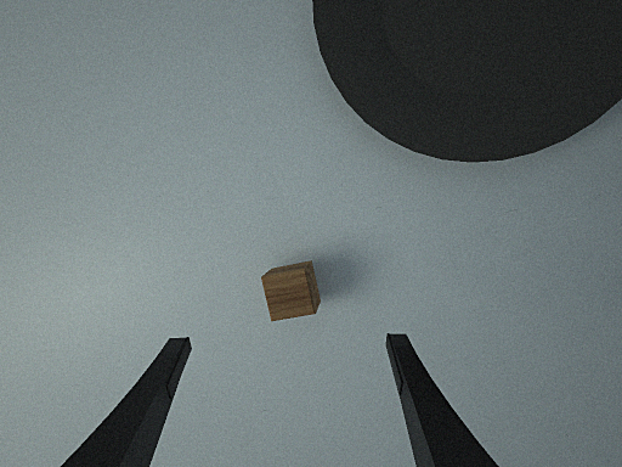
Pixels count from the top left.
Question: camera to the block at pixel (x=290, y=291) distance pls
Answer in a sentence.
Answer: The distance between the lens and the block at pixel (x=290, y=291) is 0.213 meters.

Question: which one is more distant point (x=190, y=112) or point (x=12, y=314)
Answer in a sentence.
Answer: In terms of distance to the camera, between point (x=190, y=112) and point (x=12, y=314) the larger belongs to point (x=12, y=314).

Question: How far away from the viewer does point (x=396, y=305) sit? Tell me briefly.
Answer: The z-distance from the camera to point (x=396, y=305) is 0.234 meters.

